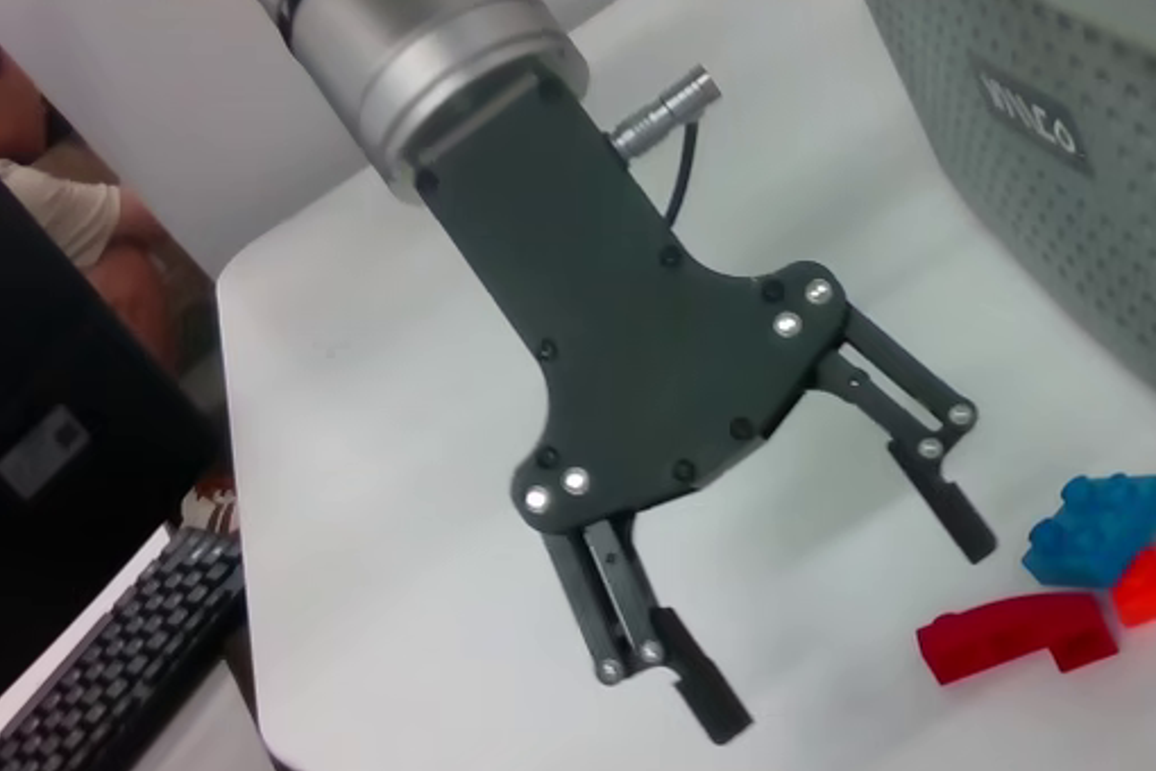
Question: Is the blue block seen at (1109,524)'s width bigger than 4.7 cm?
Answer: nope

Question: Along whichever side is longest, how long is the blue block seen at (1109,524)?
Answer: 3.5 cm

